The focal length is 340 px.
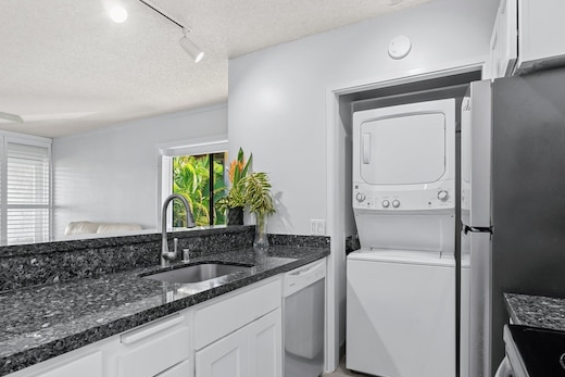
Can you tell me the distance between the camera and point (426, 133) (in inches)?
90.6

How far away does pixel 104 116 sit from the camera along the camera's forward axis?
15.9 ft

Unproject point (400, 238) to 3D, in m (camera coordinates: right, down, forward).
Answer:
(0.86, 0.37, 2.51)

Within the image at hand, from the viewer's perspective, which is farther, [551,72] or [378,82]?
[378,82]

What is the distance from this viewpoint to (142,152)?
4983 millimetres

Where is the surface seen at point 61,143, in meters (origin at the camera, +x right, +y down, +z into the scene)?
(-3.84, -0.76, 5.98)

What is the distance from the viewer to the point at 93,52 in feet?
9.57

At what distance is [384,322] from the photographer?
7.30 ft

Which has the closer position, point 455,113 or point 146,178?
point 455,113

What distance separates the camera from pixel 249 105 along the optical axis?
2841mm

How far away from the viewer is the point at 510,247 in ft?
4.15

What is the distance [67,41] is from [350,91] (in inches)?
87.4

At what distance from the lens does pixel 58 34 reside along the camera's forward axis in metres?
2.60

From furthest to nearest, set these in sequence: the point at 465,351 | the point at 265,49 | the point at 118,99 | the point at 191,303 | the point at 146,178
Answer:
the point at 146,178
the point at 118,99
the point at 265,49
the point at 465,351
the point at 191,303

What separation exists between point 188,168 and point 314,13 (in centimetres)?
314

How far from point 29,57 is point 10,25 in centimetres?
57

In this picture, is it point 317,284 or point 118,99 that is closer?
point 317,284

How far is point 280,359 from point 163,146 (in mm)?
3739

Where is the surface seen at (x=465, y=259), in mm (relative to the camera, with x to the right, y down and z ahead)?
(876, 340, 1635)

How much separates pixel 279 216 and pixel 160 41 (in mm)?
1666

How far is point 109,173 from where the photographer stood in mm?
5324

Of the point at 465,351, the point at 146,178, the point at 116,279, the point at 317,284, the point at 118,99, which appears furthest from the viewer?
the point at 146,178

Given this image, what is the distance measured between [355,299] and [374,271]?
0.80 feet
